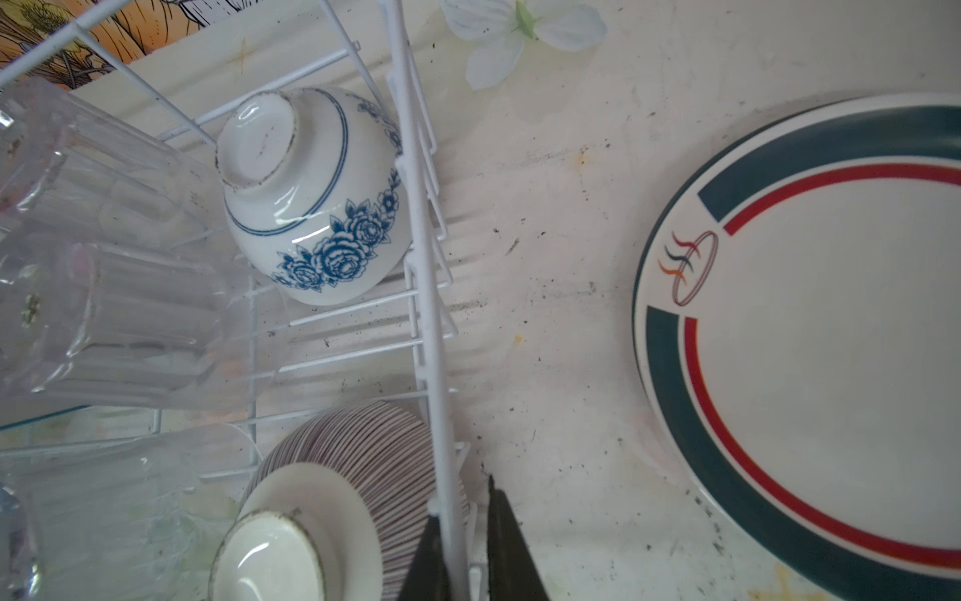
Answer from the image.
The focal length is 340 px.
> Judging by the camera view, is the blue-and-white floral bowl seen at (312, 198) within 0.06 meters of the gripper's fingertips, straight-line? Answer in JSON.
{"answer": false}
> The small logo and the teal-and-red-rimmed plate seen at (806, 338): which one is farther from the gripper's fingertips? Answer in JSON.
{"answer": "teal-and-red-rimmed plate"}
